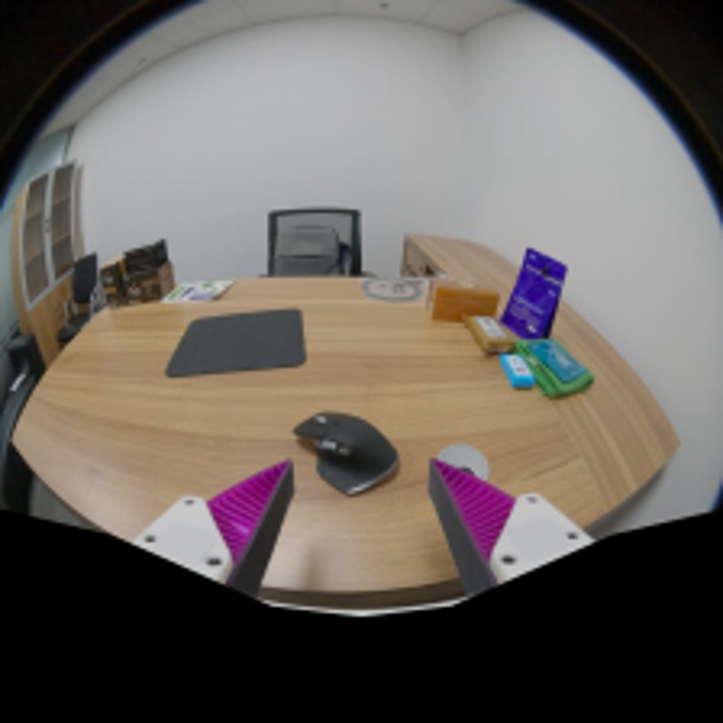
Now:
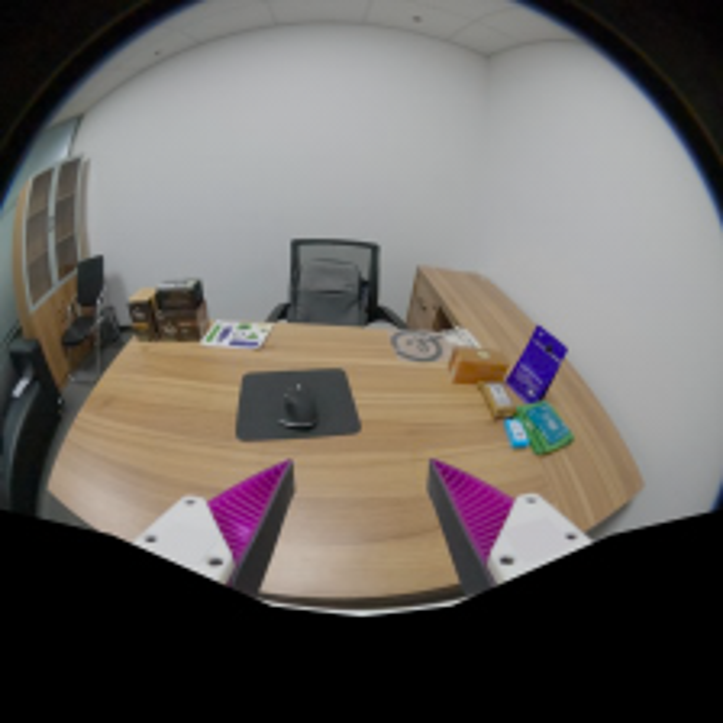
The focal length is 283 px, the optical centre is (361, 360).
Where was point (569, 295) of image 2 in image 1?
[567, 241]
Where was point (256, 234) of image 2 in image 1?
[241, 218]
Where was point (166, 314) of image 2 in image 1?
[131, 275]
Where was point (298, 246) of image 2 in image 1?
[276, 218]
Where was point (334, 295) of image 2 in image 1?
[311, 260]
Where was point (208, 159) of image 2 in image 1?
[192, 152]
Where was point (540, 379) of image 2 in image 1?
[540, 309]
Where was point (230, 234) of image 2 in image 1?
[216, 220]
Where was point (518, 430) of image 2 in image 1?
[518, 366]
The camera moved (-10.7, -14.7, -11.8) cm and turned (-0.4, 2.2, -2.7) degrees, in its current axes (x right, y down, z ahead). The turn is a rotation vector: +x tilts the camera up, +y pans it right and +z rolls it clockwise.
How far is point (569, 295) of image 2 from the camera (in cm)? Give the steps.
Same point in image 1: (567, 241)
Lens distortion: too large to triangulate
Depth: about 93.5 cm
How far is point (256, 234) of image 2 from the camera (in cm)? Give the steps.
Same point in image 1: (241, 218)
Lens distortion: too large to triangulate
Depth: about 166.9 cm
